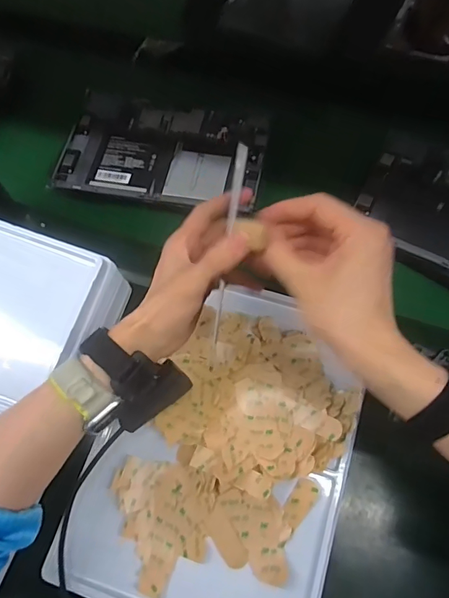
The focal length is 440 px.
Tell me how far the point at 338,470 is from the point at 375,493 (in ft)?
0.154

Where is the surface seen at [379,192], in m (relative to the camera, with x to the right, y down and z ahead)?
(0.187, -0.128, 0.527)

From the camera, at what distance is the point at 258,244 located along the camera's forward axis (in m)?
0.341

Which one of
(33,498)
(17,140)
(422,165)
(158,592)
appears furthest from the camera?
(17,140)

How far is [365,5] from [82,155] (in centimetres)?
45.2

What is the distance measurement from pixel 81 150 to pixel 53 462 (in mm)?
402

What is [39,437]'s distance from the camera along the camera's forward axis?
32.5cm

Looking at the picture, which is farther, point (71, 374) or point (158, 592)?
point (158, 592)

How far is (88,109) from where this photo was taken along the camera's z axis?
0.604 metres

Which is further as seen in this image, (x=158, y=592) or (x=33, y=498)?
(x=158, y=592)

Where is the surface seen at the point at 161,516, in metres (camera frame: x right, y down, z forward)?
(-0.058, 0.204, 0.411)

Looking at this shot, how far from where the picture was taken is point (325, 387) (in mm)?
437

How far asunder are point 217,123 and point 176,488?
44.4 centimetres

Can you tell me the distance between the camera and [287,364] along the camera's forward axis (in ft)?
1.455

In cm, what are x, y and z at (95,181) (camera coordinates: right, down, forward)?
(-15.9, -14.5, 55.6)

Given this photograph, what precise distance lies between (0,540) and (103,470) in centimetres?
11.2

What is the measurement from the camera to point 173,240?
1.229 ft

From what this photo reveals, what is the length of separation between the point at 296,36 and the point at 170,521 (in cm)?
68.2

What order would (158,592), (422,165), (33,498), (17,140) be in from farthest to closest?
1. (17,140)
2. (422,165)
3. (158,592)
4. (33,498)

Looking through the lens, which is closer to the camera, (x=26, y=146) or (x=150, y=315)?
(x=150, y=315)

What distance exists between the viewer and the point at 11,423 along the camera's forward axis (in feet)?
1.086

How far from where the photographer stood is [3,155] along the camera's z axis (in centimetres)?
61.1

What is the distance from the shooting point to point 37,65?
651mm
